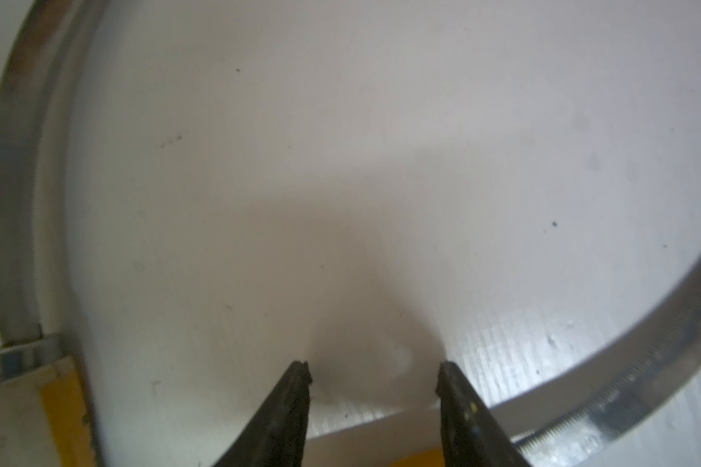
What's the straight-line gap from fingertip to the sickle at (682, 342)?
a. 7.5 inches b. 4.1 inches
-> b
